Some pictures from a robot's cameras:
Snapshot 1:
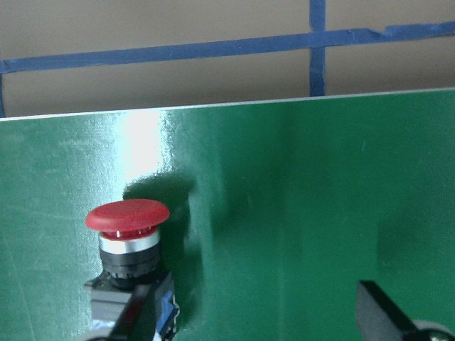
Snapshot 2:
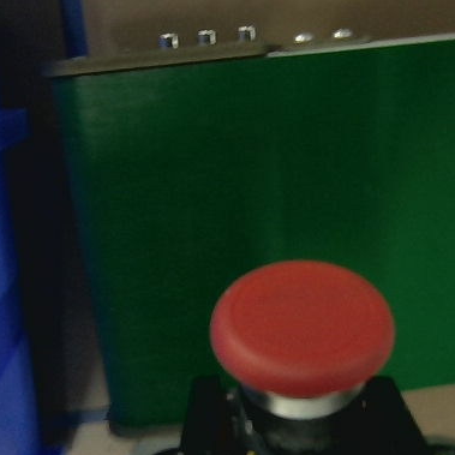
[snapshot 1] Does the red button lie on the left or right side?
left

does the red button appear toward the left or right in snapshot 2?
right

